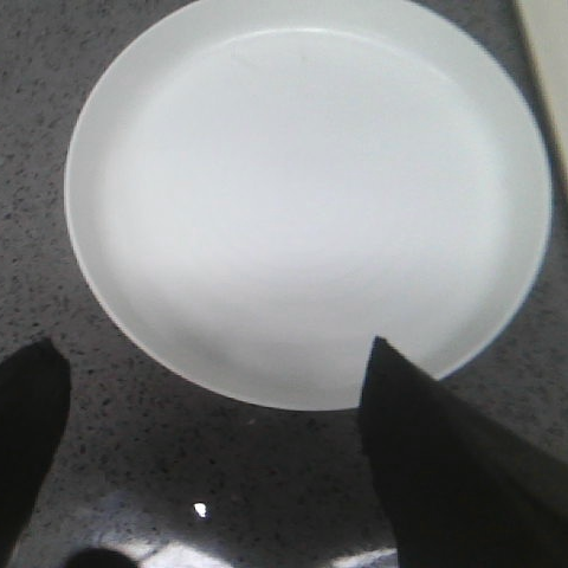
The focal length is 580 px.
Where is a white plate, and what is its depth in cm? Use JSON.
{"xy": [307, 200], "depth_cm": 24.4}
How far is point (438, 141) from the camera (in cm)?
24.7
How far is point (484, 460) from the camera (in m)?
0.08
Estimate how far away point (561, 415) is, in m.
0.20
